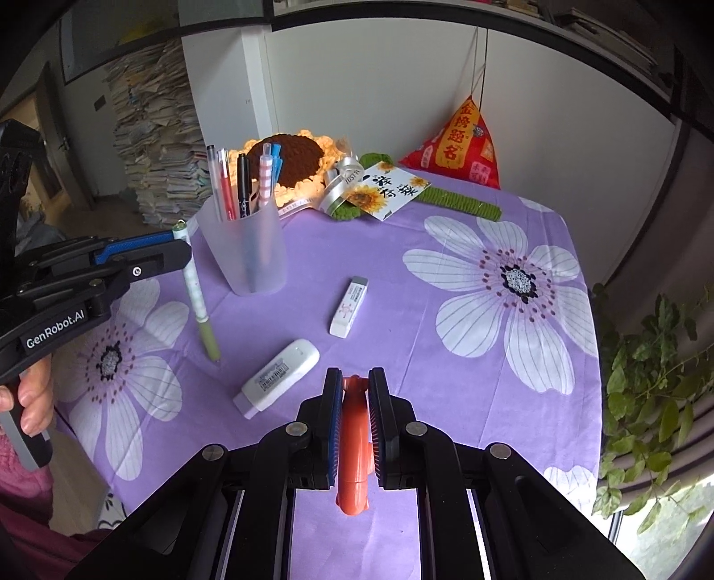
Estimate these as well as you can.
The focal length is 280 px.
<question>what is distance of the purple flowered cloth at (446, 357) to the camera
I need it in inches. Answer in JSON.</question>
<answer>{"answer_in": 9}</answer>
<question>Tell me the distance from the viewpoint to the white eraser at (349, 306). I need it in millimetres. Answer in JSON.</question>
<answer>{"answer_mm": 245}</answer>
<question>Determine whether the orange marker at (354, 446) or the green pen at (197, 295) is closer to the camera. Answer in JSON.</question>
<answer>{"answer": "orange marker"}</answer>
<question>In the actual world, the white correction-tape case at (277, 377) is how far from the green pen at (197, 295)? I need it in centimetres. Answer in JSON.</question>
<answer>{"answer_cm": 9}</answer>
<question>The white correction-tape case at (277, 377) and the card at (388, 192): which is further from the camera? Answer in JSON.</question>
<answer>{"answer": "card"}</answer>
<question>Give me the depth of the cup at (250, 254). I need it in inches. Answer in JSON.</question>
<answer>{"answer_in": 9}</answer>
